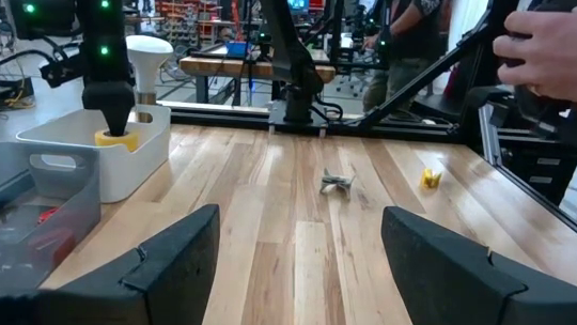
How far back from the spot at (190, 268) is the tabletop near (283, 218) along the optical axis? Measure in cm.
36.1 cm.

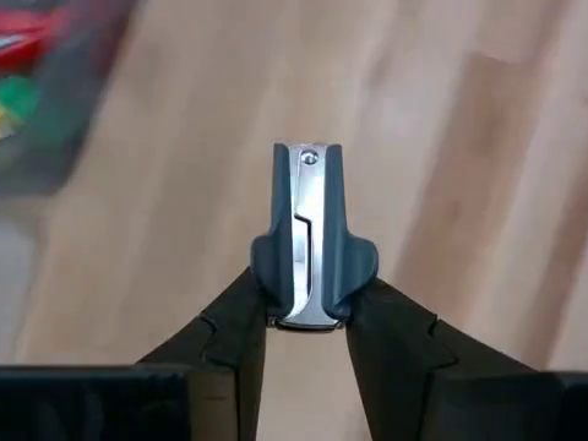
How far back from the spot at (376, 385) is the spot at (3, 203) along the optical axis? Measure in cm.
13.5 cm.

